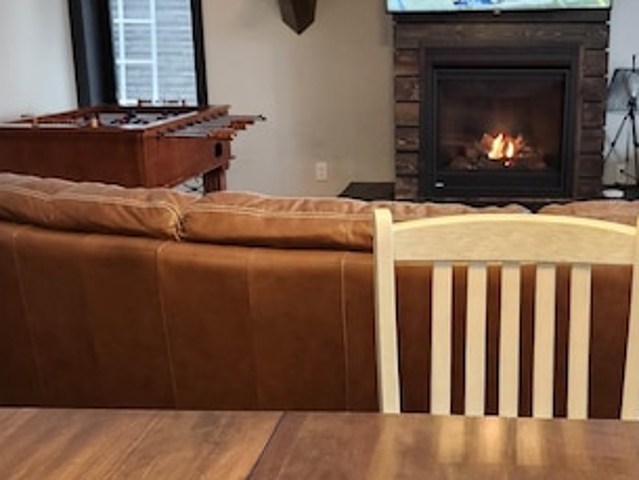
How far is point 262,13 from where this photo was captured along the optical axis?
5.97m

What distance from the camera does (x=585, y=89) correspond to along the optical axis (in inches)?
206

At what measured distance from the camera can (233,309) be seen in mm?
2153

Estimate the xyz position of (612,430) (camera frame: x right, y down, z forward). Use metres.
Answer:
(0.38, 0.25, 1.13)

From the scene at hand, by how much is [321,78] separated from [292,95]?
0.23 meters

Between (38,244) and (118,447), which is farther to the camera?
(38,244)

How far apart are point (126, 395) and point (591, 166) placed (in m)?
3.76

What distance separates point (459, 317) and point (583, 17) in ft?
12.2

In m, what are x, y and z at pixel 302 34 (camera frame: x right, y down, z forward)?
(-0.10, -1.33, 5.95)

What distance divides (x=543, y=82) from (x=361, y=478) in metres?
4.85

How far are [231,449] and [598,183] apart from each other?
15.2ft

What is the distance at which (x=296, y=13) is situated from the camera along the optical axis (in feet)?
19.2

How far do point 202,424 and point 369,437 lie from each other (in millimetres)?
220

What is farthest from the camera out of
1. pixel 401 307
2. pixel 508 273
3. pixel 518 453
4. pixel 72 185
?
pixel 72 185

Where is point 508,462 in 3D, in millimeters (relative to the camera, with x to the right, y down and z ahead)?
(224, 264, 1054)

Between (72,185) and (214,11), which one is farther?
(214,11)

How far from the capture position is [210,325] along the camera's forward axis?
2.19 m

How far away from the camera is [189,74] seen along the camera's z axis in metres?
6.25

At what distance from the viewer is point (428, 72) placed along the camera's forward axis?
5409 mm

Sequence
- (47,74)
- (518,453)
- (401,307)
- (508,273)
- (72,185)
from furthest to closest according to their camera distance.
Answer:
(47,74), (72,185), (401,307), (508,273), (518,453)

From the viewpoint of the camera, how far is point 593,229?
4.51 ft

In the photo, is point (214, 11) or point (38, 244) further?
point (214, 11)

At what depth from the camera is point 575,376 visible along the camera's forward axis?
135cm
